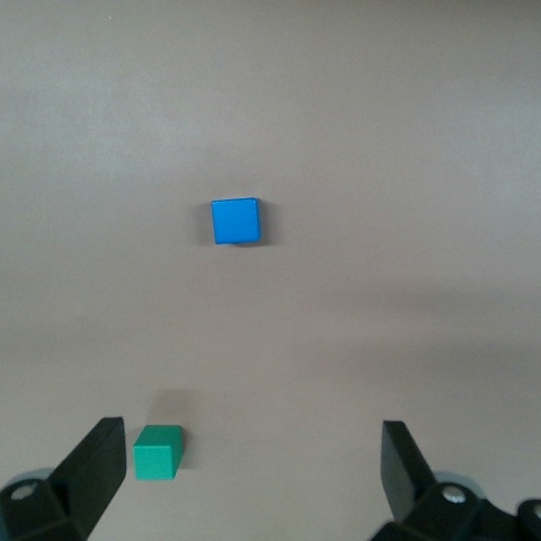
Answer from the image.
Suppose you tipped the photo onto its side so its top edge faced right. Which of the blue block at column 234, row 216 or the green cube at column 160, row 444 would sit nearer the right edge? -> the blue block
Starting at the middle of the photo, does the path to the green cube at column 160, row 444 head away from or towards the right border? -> away from
